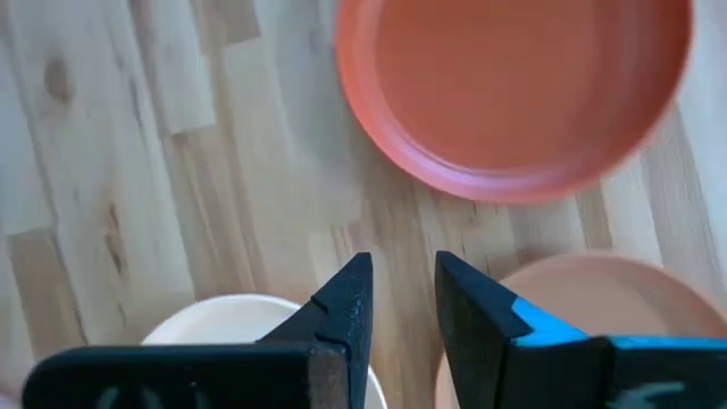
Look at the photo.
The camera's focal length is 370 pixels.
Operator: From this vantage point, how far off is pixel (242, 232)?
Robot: 10.1 inches, roughly.
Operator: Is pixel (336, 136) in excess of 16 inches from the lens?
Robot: Nope
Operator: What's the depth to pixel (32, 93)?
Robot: Looks like 10.4 inches.
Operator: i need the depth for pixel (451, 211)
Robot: The camera is 9.7 inches from pixel (451, 211).
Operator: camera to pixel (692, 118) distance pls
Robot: About 9.1 inches from the camera.
